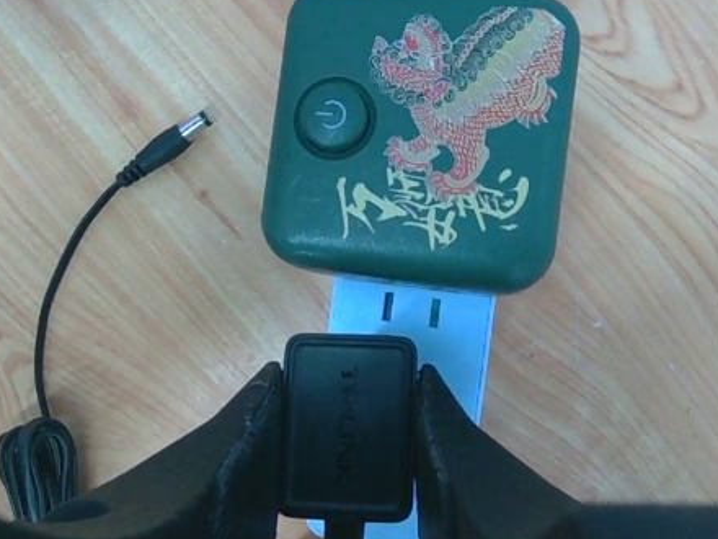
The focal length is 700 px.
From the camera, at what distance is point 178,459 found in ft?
0.306

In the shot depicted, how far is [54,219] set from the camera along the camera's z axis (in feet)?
0.754

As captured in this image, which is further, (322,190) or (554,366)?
(554,366)

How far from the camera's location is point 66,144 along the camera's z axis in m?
0.231

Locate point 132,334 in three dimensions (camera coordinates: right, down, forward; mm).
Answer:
(-72, 21, 225)

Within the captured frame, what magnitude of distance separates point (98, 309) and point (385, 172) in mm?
134

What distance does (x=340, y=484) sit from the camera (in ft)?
0.415

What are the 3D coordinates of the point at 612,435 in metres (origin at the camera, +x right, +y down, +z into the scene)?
(0.077, 0.050, 0.208)

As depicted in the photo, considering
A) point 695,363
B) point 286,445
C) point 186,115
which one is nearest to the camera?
point 286,445

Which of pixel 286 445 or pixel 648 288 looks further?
pixel 648 288

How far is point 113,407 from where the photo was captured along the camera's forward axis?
22.4 centimetres

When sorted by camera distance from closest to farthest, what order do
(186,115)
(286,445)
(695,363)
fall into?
(286,445) < (695,363) < (186,115)

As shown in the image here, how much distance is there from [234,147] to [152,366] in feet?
0.243

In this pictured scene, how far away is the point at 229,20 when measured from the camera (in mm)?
228

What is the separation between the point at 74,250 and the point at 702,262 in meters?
0.196

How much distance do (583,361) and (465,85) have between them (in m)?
0.112

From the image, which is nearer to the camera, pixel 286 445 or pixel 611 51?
pixel 286 445

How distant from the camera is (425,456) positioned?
0.104 m

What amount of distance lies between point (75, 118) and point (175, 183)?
0.040 metres

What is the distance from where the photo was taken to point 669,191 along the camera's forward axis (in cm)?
21.1

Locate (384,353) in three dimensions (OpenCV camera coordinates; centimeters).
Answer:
(0.5, 1.6, 13.2)

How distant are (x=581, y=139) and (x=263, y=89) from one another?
0.101 meters

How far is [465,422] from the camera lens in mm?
108
